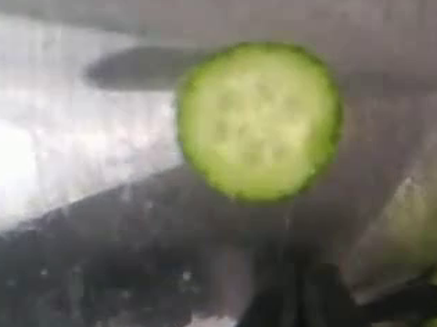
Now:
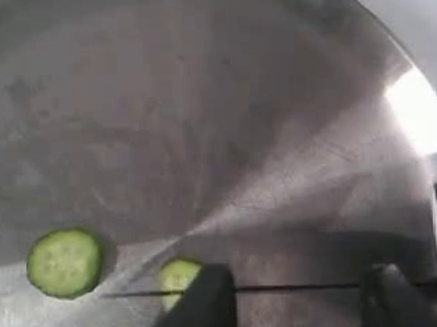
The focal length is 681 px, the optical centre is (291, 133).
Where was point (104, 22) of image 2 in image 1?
out of view
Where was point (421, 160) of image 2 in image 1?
out of view
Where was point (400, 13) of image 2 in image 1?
out of view
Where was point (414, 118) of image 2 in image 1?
out of view
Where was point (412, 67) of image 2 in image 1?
out of view
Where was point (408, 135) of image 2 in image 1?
out of view
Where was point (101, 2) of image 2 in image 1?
out of view
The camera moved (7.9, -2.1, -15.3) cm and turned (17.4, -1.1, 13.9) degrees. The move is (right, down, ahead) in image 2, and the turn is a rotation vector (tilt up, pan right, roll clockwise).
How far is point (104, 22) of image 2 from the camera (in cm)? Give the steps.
In image 1: out of view, so can't triangulate
Depth ≈ 29.5 cm
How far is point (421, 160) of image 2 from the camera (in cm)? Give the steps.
In image 1: out of view, so can't triangulate
Depth ≈ 31.4 cm
